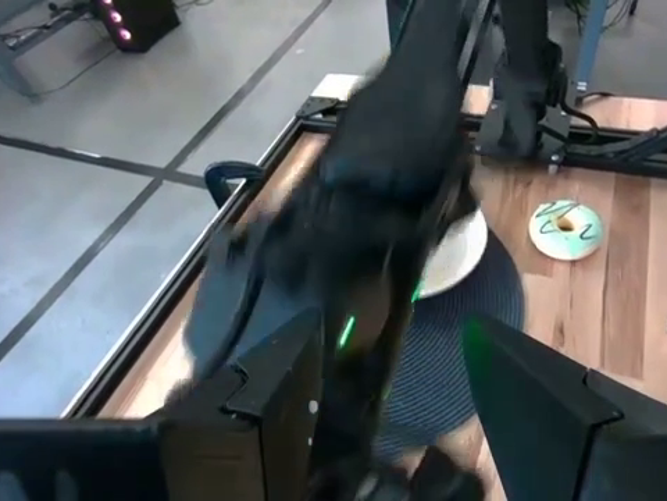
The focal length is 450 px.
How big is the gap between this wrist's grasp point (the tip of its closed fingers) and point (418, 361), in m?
0.398

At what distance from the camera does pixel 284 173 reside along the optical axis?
749 mm

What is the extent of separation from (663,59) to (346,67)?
1.695 meters

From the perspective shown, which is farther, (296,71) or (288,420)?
(296,71)

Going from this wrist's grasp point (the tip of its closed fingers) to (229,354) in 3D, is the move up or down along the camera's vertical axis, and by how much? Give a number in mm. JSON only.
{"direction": "down", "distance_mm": 20}

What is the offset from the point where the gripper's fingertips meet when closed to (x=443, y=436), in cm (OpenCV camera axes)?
(9.2, 16.3, 32.5)

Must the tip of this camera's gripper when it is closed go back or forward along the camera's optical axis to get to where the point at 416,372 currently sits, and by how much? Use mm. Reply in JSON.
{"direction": "forward", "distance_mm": 371}

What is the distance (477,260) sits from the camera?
528 millimetres

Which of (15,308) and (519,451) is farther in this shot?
(15,308)

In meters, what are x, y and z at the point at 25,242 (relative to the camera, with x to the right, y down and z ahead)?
(-1.381, -0.034, 2.098)

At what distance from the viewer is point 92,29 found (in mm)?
3620

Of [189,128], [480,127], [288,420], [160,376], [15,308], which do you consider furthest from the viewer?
[189,128]

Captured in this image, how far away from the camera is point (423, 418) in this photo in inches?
17.62

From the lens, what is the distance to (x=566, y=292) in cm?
50.8

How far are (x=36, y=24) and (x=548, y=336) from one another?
154.29 inches

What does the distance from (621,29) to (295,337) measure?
10.368 feet

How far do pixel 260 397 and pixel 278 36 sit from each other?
3413mm

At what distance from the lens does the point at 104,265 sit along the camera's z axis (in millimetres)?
1908

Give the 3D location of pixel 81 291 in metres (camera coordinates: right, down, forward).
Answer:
(-0.991, 0.162, 1.827)

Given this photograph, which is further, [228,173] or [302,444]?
[228,173]

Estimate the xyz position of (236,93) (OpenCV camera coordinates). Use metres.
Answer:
(-0.563, -0.919, 2.686)

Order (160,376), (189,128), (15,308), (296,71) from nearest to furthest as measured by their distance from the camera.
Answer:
(160,376) < (15,308) < (189,128) < (296,71)

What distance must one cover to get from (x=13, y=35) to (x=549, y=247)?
378.9 centimetres

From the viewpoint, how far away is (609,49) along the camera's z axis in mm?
2356

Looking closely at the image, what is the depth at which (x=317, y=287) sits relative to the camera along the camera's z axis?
0.165 metres

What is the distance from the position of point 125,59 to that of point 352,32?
162.4 centimetres

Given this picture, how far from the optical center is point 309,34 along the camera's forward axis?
3.050m
